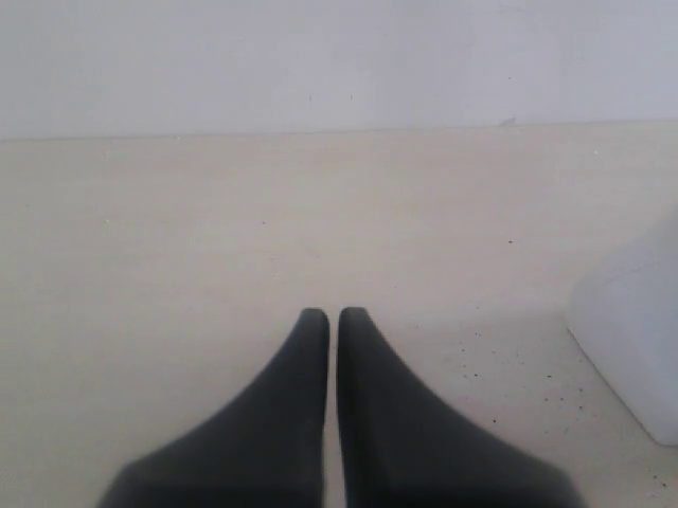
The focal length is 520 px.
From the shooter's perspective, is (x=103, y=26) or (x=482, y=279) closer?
(x=482, y=279)

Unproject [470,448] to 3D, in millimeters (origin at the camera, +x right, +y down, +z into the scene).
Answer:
(16, 26, 63)

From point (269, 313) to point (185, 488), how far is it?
0.337 metres

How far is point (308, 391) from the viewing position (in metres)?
0.080

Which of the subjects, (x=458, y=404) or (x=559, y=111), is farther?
(x=559, y=111)

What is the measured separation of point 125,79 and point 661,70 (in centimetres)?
68.1

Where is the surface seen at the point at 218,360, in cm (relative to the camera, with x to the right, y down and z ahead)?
(-7.7, 8.6, 34.7)

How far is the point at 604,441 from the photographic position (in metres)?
0.290

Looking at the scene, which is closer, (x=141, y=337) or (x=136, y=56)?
(x=141, y=337)

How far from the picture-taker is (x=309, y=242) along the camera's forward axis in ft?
1.513

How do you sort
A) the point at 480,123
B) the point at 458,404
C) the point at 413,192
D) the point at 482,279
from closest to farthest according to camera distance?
the point at 458,404 → the point at 482,279 → the point at 413,192 → the point at 480,123

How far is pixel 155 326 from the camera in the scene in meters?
0.377

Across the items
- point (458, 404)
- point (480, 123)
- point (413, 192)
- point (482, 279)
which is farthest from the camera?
point (480, 123)

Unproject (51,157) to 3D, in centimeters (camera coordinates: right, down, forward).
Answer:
(-33.4, -8.7, 62.0)

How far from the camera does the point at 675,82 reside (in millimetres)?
702

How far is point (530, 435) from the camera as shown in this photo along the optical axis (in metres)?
0.294

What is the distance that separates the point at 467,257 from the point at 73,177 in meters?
0.429

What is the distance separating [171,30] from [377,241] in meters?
0.359

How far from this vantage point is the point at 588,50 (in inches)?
26.21

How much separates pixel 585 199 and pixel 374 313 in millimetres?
283

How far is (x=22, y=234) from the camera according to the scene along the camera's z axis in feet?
1.584

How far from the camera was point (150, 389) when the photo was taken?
12.96 inches

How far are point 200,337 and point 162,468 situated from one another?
1.062 ft
